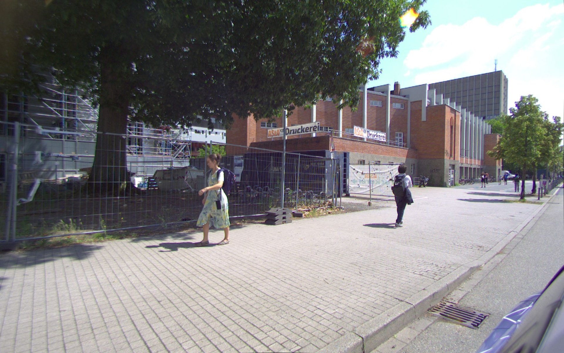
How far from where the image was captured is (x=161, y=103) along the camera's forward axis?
12.0m

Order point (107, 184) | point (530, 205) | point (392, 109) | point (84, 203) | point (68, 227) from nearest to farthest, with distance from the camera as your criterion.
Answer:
1. point (68, 227)
2. point (84, 203)
3. point (107, 184)
4. point (530, 205)
5. point (392, 109)

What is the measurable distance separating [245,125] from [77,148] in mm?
13728

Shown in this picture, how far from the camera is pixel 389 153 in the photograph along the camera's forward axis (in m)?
29.0

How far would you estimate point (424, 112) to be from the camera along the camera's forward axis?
33963 millimetres

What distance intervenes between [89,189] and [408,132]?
33438mm

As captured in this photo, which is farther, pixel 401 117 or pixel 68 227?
pixel 401 117

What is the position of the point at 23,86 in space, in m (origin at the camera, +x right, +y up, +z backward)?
(-12.43, 4.04, -14.20)

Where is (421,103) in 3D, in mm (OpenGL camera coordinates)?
(16863, 7917, -34355)

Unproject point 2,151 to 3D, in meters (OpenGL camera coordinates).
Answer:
(-16.63, 1.24, -17.61)

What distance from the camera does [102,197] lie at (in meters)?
11.3

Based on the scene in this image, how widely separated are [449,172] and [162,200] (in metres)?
32.5

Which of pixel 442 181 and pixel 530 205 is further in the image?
pixel 442 181

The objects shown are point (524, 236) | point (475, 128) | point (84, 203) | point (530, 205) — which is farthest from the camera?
point (475, 128)

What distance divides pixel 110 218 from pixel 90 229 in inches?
64.9

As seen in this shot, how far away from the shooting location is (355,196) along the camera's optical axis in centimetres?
1715

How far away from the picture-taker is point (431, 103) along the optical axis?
118ft

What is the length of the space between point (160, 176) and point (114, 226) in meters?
14.7

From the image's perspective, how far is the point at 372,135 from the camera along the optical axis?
89.4ft

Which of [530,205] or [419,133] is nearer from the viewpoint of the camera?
[530,205]

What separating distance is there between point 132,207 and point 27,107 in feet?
56.2

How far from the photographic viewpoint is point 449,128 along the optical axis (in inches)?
1303

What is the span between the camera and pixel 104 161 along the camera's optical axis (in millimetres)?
12191
